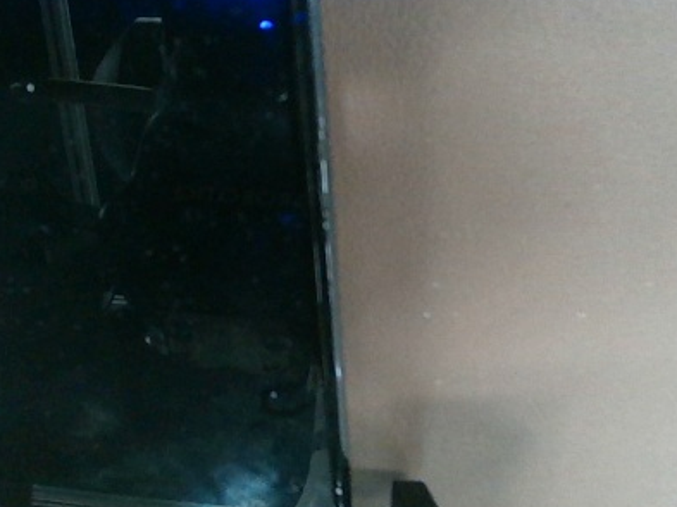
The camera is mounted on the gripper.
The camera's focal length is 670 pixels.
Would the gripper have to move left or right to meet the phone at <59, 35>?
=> left
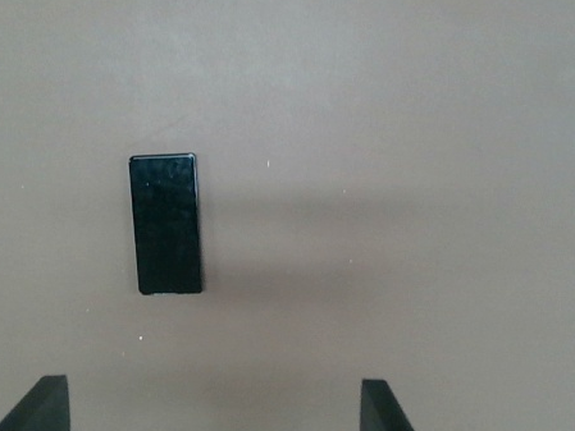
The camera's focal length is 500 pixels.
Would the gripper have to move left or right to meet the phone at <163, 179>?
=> left
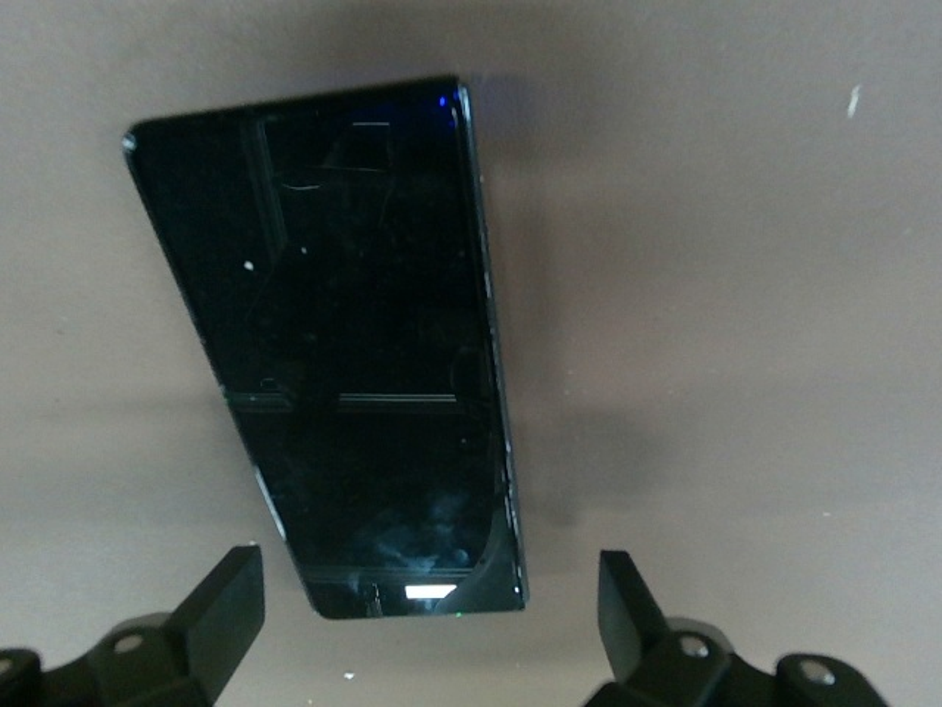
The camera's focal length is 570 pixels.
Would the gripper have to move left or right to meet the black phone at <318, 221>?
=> left
